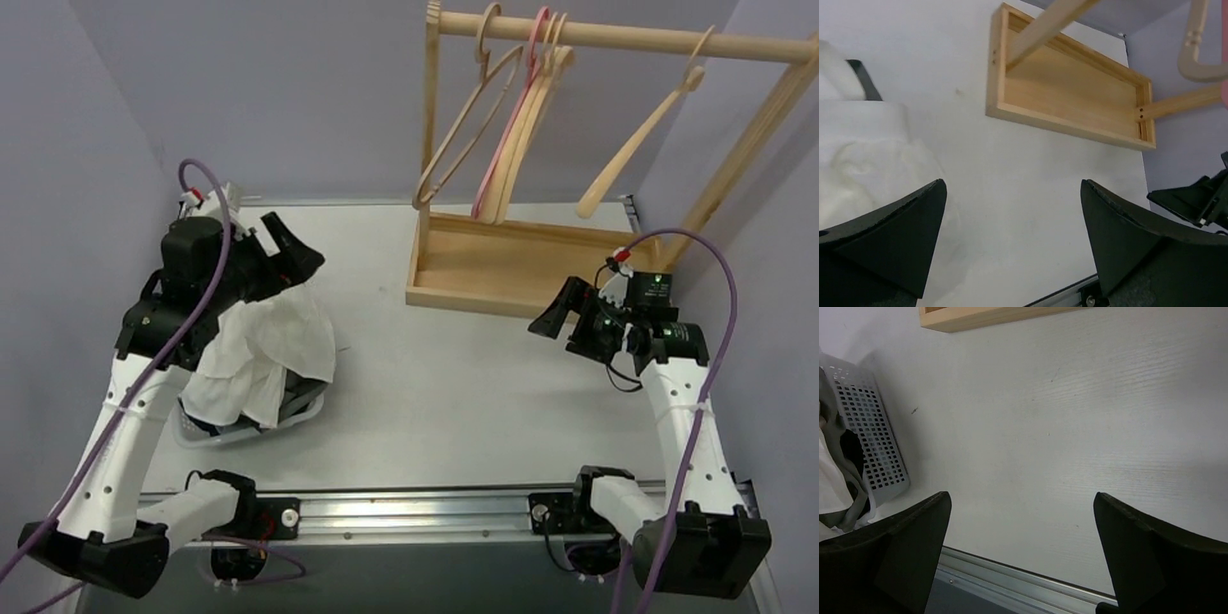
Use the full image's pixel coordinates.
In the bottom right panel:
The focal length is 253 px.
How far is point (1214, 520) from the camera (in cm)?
25.4
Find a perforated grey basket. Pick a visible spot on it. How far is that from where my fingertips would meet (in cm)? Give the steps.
Where the fingertips would meet: at (1017, 491), depth ~ 14.9 cm
Perforated grey basket: at (873, 434), depth ~ 50.3 cm
Ahead = object depth - fingertip depth = 50.3 - 14.9 = 35.4 cm
Right of the fingertips ~ -29.7 cm
Down from the fingertips ~ -6.9 cm
Total distance = sqrt(ahead**2 + right**2 + down**2) = sqrt(35.4**2 + (-29.7)**2 + (-6.9)**2) = 46.7 cm
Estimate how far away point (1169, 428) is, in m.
0.260
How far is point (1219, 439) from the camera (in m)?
0.238
